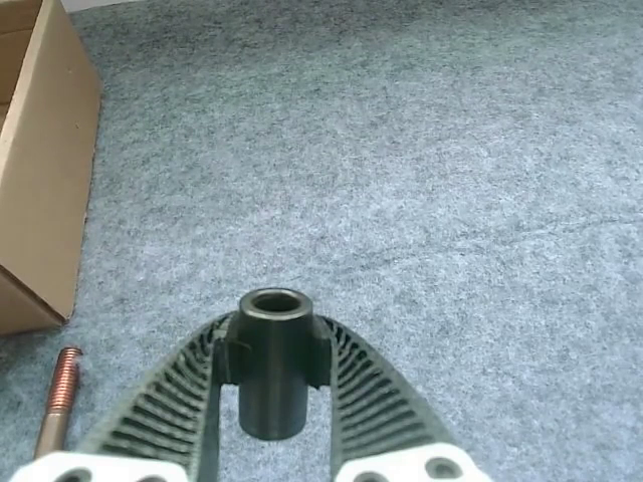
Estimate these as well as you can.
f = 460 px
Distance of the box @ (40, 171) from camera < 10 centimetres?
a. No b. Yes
a. No
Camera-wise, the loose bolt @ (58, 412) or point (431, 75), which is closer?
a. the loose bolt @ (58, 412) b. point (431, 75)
a. the loose bolt @ (58, 412)
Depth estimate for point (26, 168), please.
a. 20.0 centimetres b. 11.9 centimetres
a. 20.0 centimetres
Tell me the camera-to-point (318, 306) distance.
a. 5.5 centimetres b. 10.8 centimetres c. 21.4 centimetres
c. 21.4 centimetres
